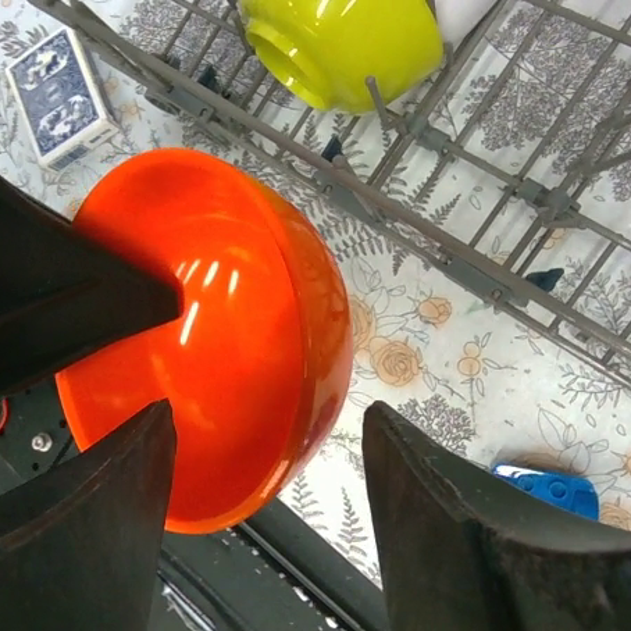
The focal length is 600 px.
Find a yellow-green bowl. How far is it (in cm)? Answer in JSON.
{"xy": [327, 42], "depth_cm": 26.7}
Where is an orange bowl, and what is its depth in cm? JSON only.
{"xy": [245, 362], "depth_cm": 21.0}
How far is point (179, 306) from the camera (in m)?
0.222
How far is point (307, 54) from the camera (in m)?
0.276
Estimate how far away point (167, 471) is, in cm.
13.2
